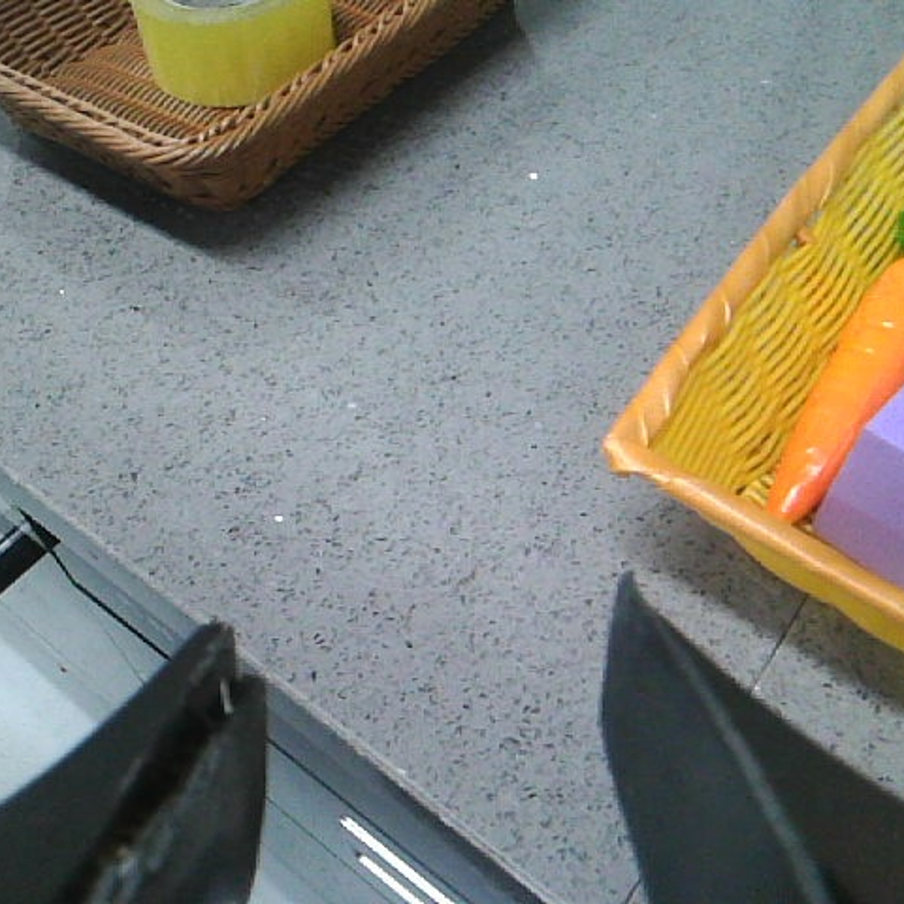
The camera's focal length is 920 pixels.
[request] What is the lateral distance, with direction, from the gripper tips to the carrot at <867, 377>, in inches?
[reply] 6 in to the right
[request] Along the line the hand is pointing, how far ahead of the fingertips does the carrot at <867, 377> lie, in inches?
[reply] 9 in
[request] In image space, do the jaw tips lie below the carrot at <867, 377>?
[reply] yes
